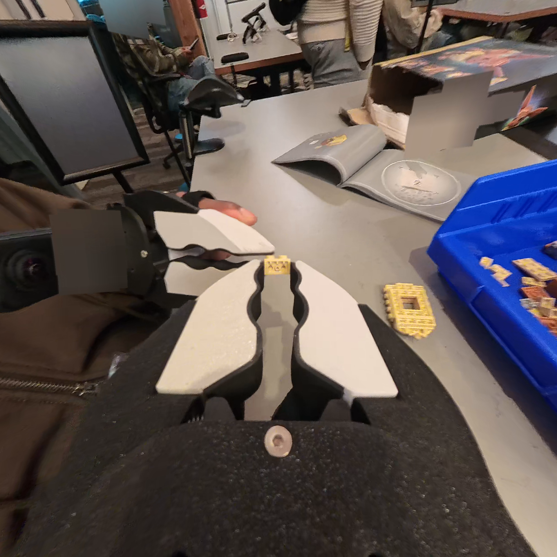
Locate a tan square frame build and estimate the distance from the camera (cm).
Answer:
(409, 309), 23.8 cm

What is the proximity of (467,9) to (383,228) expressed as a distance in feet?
8.53

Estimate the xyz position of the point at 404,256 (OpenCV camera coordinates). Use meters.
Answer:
(0.151, -0.026, 0.279)

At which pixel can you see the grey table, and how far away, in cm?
(331, 217), 33.7 cm

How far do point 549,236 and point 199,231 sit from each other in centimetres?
36.1

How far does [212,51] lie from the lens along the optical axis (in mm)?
3639

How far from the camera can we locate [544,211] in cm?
22.5

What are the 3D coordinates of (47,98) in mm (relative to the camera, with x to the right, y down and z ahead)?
(-555, -433, 562)

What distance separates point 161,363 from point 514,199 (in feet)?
0.96

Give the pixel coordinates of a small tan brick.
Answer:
[277, 265]

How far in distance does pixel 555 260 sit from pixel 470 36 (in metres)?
2.65

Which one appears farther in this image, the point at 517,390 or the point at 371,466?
the point at 517,390

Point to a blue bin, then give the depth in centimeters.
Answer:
(482, 271), 19.5 centimeters

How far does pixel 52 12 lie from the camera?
2305 mm

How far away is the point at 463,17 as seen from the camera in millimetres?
1689

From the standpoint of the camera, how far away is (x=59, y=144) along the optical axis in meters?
0.61

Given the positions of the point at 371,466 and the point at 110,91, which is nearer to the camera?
the point at 371,466

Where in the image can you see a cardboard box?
(452, 66)

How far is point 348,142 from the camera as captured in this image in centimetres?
37.7

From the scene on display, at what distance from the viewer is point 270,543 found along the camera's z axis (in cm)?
3.8

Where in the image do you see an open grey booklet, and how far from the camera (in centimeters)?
(361, 162), 37.7 centimeters

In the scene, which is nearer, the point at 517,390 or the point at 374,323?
the point at 374,323

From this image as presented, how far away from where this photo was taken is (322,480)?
4.5cm
